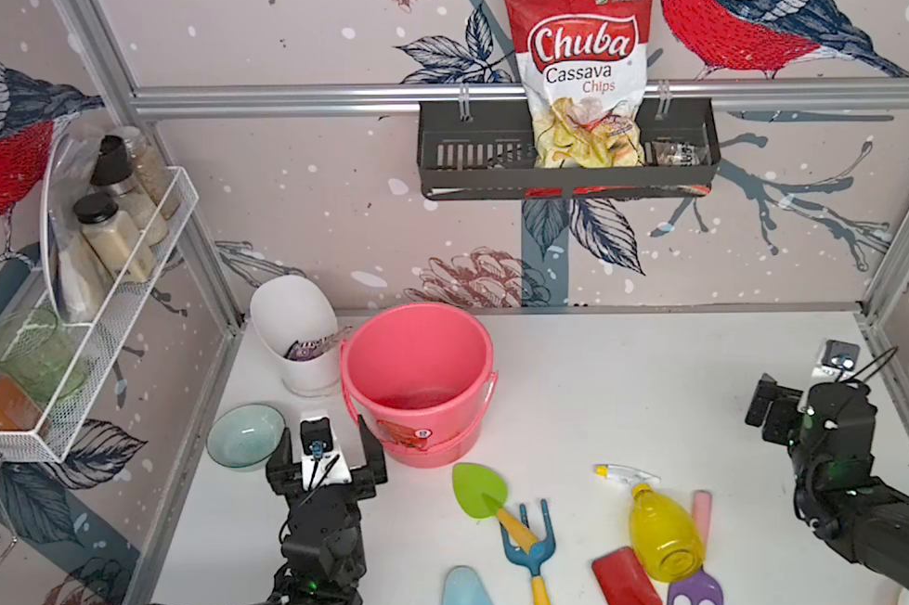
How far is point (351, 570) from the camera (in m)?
0.716
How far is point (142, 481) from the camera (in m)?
1.010
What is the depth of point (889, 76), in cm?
96.6
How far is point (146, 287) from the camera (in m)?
0.825
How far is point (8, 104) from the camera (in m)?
0.765
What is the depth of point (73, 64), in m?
0.875
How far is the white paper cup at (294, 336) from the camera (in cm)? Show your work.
Real size ≈ 19.9 cm
Endpoints: (294, 275), (294, 396)
Size in the image = 396 − 275 = 121 px
Focal length ≈ 680 px
Depth = focal length × real size / size in the image = 680 × 19.9 / 121 = 111.8 cm
